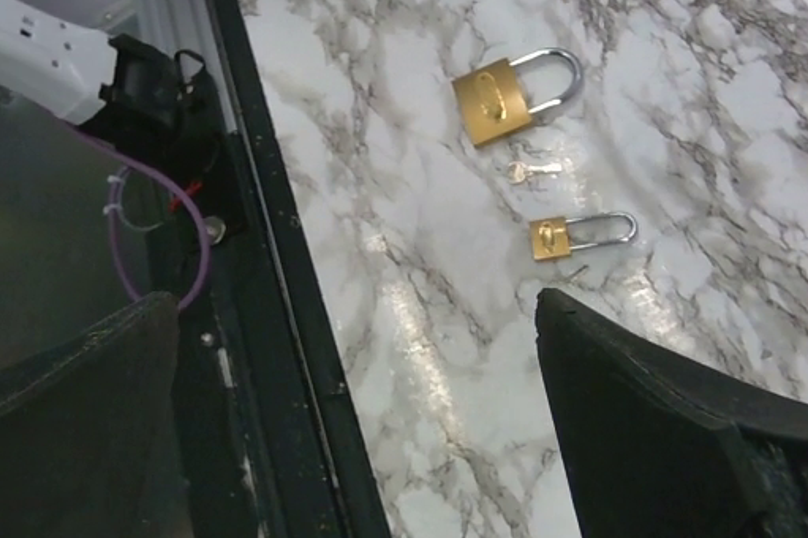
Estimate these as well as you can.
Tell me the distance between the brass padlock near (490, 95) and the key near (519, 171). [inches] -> 2.6
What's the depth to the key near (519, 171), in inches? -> 19.2
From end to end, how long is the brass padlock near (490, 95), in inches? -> 4.0
